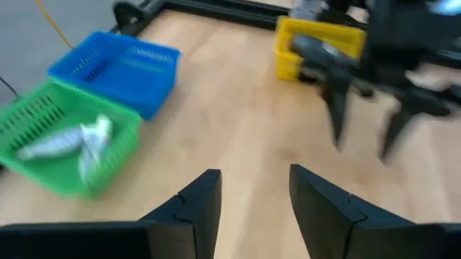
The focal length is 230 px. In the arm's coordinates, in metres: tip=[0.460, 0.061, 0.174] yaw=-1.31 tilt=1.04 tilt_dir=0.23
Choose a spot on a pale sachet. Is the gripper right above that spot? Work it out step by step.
Pale sachet: at (73, 140)
Going straight down, the gripper lands at: (233, 254)
Error right in the image ≈ -0.204 m
Error up in the image ≈ 0.121 m
Image right, in the arm's axes = (cos(yaw), sin(yaw)) = (cos(-1.31), sin(-1.31)) = (0.258, -0.966)
Image up, in the arm's axes = (-sin(yaw), cos(yaw)) = (0.966, 0.258)
Move = error right × image right + error up × image up = -0.204 × (0.258, -0.966) + 0.121 × (0.966, 0.258) = (0.064, 0.228) m
New position = tip + move = (0.460, 0.061) + (0.064, 0.228) = (0.524, 0.289) m
Distance to move = √(0.064² + 0.228²) = 0.237 m
Lined up (within 0.02 m)? 0.237 ≥ 0.02, so no
